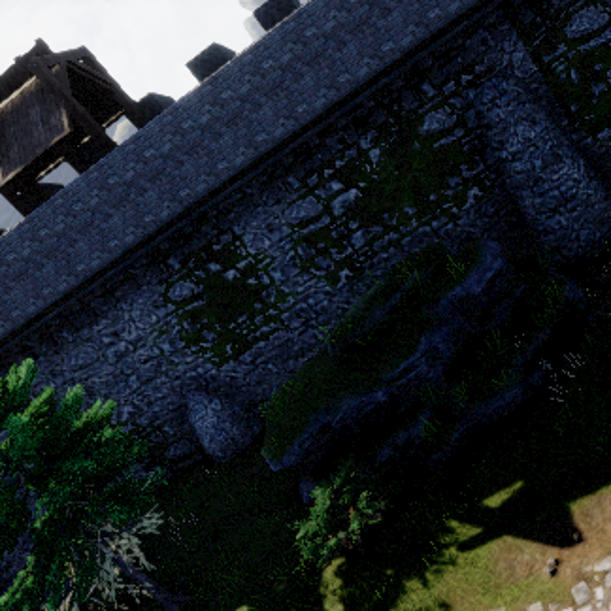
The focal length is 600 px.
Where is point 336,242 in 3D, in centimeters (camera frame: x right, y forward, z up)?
(108, 1949, 212)

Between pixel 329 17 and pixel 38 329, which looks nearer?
pixel 329 17

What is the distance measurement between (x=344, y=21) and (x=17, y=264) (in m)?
13.0

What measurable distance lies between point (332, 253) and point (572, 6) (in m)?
10.3

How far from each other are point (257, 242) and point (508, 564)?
12.2 meters

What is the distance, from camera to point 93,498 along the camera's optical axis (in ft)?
51.2

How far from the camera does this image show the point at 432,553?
12.8 m

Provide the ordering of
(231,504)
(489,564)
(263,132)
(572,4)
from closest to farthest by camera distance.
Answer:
(489,564) → (572,4) → (263,132) → (231,504)

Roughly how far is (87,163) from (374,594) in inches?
713

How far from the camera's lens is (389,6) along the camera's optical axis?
597 inches

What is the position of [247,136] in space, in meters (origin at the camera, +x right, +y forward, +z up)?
(-1.60, 17.69, 4.99)

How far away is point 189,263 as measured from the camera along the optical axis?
20747 millimetres

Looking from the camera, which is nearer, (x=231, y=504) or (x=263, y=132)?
(x=263, y=132)

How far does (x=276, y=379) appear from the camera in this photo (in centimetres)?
2264

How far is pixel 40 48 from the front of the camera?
19.6 metres

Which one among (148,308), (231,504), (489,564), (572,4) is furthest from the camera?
(148,308)

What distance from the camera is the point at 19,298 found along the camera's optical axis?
71.7ft

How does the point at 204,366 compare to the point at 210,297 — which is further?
the point at 204,366

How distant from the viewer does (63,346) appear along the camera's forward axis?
2326cm

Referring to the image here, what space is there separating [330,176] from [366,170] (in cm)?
112

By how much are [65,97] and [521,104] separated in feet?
44.2

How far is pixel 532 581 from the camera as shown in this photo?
1064 cm

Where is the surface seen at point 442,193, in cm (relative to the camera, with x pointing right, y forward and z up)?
(426, 1803, 352)
